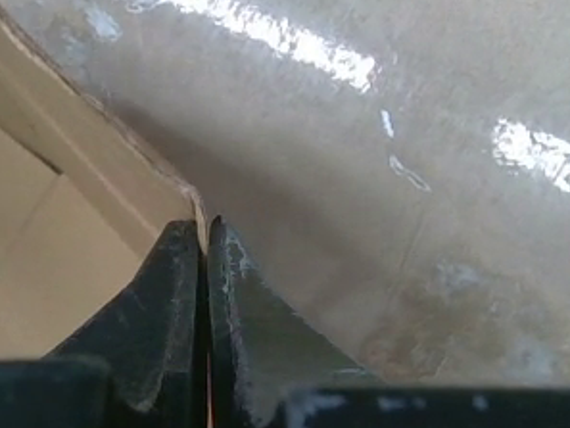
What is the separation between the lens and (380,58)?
26.7 centimetres

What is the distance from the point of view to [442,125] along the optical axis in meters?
0.260

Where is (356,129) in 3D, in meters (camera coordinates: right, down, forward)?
(0.025, -0.030, 0.270)

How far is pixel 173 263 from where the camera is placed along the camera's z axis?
0.384 ft

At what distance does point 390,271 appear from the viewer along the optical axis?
265 millimetres

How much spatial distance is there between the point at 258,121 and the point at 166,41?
5.3 cm

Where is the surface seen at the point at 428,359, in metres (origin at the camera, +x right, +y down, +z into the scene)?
(0.047, 0.048, 0.260)

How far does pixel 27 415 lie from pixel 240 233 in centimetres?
25.1

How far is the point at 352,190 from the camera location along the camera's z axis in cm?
27.0

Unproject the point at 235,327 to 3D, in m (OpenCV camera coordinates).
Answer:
(-0.006, 0.013, 0.092)

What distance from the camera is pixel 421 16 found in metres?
0.263

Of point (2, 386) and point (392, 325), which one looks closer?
point (2, 386)

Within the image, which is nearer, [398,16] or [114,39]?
[398,16]

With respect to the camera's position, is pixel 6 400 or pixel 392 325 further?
pixel 392 325

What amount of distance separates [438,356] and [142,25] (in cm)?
16.9

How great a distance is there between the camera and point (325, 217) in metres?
0.273

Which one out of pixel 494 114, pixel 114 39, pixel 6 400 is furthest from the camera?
pixel 114 39

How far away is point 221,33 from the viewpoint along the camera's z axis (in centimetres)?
28.9

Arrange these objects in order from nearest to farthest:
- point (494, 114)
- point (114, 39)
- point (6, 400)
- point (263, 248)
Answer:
point (6, 400)
point (494, 114)
point (263, 248)
point (114, 39)

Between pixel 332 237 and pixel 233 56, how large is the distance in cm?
7.9

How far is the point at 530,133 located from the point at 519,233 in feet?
0.106

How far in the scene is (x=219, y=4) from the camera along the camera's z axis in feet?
0.949

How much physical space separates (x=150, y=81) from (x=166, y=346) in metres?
0.227
